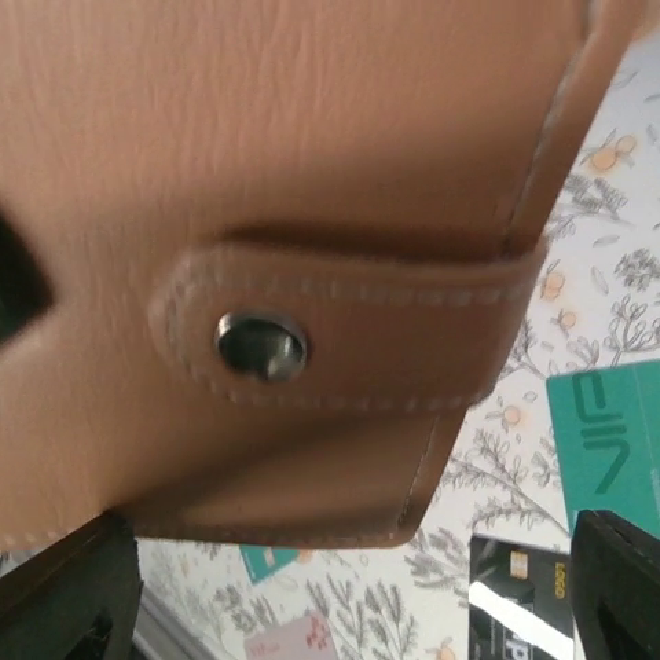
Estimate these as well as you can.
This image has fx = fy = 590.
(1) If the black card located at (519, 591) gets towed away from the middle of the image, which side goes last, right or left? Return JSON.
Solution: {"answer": "left"}
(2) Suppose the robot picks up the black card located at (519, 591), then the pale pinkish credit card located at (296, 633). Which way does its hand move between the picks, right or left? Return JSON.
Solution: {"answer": "left"}
